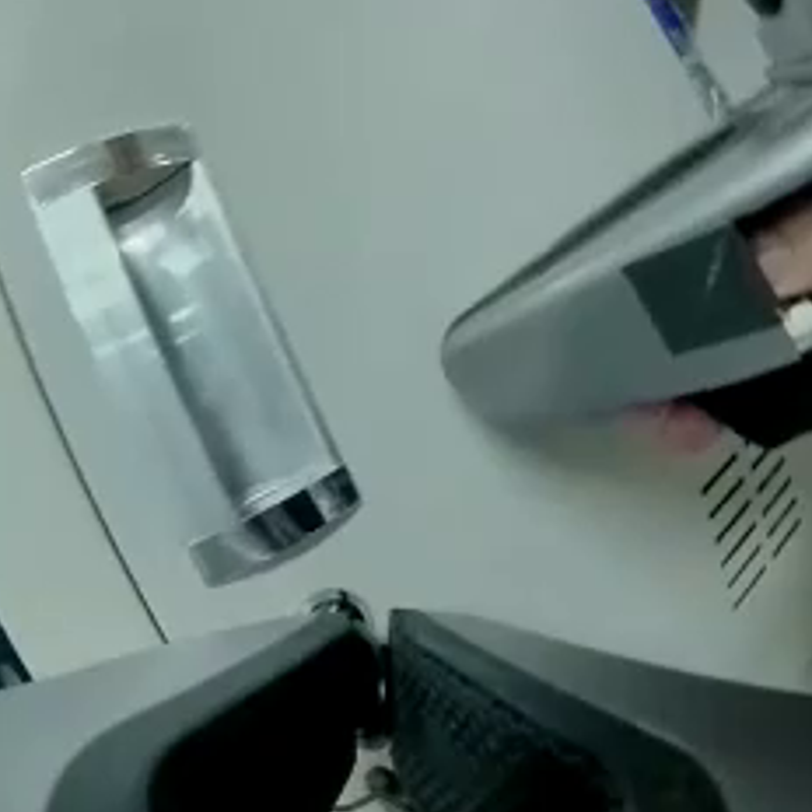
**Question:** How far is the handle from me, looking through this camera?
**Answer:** 5 inches.

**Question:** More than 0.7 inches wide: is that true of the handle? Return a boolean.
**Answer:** True

